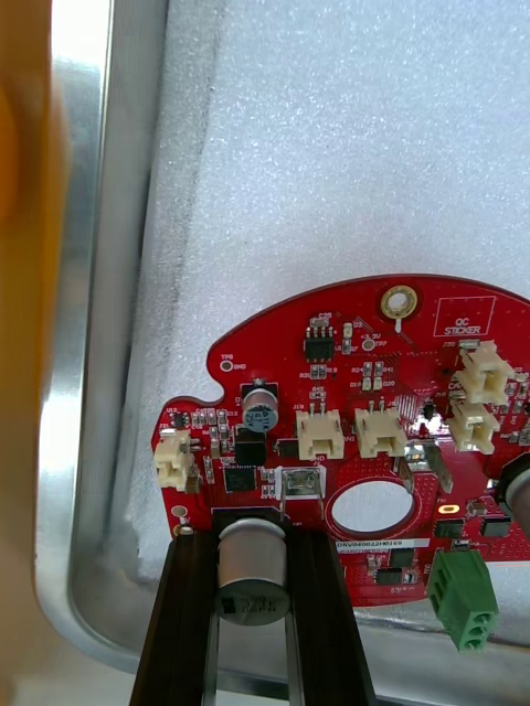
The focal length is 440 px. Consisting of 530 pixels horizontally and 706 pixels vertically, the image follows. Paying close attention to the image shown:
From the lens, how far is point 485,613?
0.402 feet

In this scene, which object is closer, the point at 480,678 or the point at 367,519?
the point at 367,519

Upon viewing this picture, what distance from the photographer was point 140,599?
0.15 meters

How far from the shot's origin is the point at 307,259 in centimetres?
11.3

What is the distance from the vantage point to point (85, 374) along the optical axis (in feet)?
0.34

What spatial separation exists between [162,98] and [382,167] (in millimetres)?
54

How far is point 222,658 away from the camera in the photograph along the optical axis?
0.469ft

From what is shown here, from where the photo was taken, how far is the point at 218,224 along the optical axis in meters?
0.11

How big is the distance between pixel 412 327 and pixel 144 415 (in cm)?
8.2

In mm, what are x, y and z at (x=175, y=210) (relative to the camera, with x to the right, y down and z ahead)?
(-20, -33, 109)

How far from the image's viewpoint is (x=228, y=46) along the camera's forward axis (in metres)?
0.10

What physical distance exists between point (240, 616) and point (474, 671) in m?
0.11

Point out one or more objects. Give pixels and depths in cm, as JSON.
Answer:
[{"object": "round red circuit board", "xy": [352, 407], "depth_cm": 10.3}, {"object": "metal tray", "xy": [83, 332], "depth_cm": 10.0}]

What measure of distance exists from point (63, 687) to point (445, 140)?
0.854 feet

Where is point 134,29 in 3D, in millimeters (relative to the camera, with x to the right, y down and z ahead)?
(-23, -60, 81)

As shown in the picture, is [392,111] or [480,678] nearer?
[392,111]

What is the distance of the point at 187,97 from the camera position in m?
0.10

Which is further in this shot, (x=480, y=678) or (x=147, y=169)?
(x=480, y=678)
